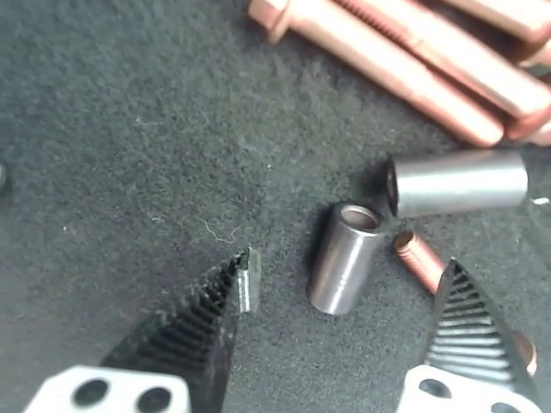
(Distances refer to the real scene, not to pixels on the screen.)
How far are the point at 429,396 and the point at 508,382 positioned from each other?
17mm

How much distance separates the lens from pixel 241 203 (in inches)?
5.35

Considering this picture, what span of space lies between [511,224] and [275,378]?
4.57 inches

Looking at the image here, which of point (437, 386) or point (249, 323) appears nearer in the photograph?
point (437, 386)

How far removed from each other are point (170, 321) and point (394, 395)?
0.131 m

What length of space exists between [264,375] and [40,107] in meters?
0.139

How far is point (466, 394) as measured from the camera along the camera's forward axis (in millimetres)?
72

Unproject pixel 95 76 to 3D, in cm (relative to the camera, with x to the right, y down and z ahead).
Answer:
(-5.3, -3.7, 11.7)

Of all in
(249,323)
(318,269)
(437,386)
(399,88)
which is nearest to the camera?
(437,386)

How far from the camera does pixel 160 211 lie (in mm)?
138

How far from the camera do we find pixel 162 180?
0.133 meters

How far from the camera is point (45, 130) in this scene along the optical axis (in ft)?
0.412

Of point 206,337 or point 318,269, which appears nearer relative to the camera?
point 206,337

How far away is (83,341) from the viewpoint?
0.556 ft

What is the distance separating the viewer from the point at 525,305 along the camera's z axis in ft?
0.504

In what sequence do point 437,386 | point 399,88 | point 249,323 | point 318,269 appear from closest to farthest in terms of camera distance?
point 437,386 → point 399,88 → point 318,269 → point 249,323

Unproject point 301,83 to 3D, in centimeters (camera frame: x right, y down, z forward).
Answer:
(0.9, -3.5, 11.6)

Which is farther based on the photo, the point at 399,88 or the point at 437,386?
the point at 399,88

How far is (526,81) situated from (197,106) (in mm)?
92

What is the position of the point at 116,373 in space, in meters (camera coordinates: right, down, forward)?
(-0.031, 0.034, 0.077)

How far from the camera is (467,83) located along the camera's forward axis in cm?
10.6

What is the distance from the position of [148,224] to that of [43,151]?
0.041m

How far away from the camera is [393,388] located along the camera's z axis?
178 mm
